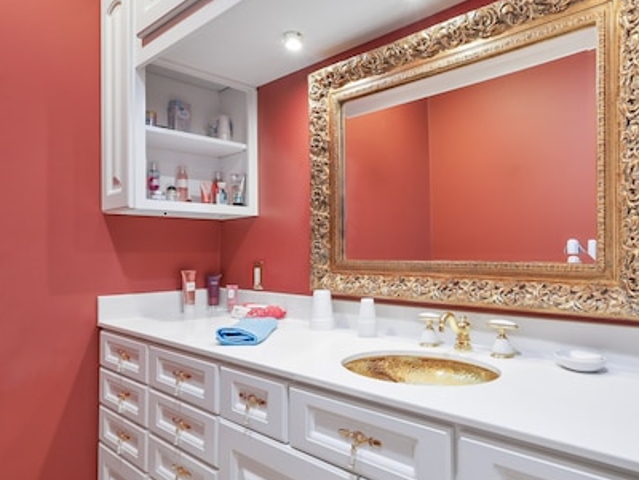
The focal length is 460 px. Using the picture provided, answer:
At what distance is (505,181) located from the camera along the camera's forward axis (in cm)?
124

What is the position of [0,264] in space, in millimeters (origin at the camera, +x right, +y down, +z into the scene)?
(-1145, 98, 1833)

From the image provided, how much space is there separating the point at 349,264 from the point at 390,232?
0.68 ft

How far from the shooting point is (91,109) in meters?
2.06

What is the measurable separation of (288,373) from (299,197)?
0.98m

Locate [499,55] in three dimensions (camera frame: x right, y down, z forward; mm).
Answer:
(506, -511, 1252)

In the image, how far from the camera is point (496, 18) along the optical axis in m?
1.24

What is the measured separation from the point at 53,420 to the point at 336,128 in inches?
62.7

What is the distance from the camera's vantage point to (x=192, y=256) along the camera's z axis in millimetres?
2284

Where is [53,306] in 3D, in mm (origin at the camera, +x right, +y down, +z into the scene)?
(-1027, 268, 1936)

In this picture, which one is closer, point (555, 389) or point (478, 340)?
point (555, 389)

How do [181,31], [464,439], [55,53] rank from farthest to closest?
[55,53], [181,31], [464,439]

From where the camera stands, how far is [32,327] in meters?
1.89

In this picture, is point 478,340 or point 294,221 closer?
point 478,340

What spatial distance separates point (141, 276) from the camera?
214cm

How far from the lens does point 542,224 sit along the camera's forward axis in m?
1.15

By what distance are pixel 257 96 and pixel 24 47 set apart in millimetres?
862

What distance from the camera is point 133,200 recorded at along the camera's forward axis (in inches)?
71.9

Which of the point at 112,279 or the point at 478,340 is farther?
the point at 112,279

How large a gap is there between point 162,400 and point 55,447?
0.72 m

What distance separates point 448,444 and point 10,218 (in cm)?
179

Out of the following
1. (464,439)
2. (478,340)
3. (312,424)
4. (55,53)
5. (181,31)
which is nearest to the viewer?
(464,439)

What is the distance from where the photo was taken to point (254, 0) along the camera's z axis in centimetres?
141
